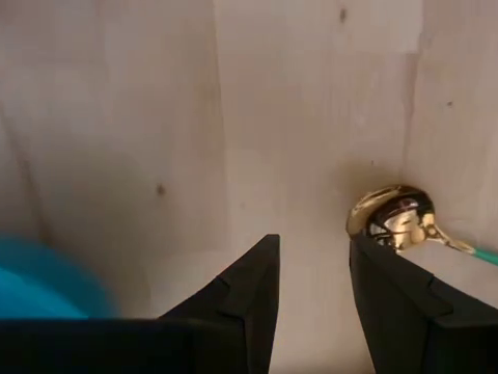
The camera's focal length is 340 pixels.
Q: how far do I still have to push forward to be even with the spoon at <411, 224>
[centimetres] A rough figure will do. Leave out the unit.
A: 6
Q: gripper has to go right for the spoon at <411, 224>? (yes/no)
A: Yes
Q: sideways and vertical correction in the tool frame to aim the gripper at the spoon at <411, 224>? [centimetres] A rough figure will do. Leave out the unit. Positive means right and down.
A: [5, 2]
